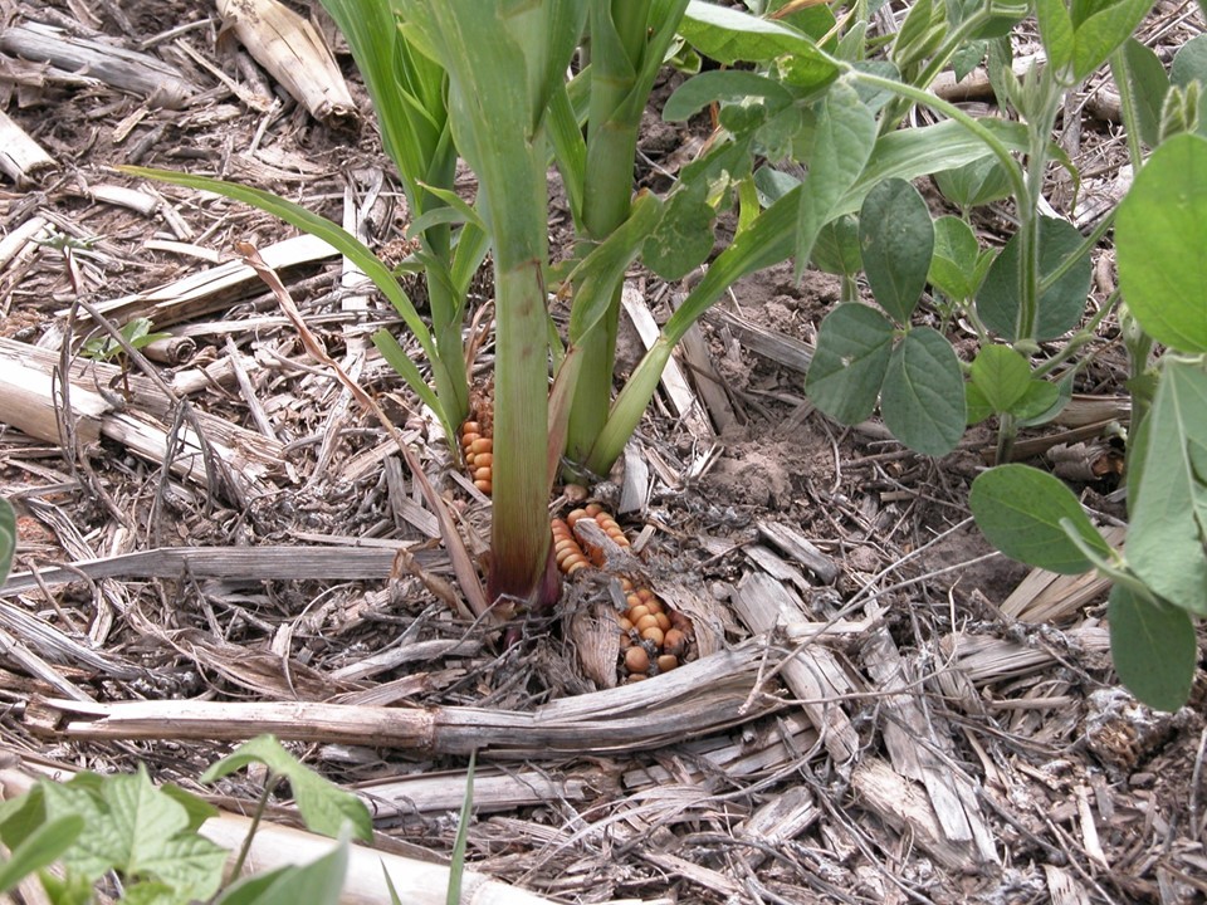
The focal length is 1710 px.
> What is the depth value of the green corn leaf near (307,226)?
0.787 metres
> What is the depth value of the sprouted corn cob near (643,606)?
0.805 metres
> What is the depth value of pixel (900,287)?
0.754 metres
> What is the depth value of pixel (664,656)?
0.791 metres
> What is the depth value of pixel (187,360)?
0.967 metres
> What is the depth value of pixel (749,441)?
0.883 metres
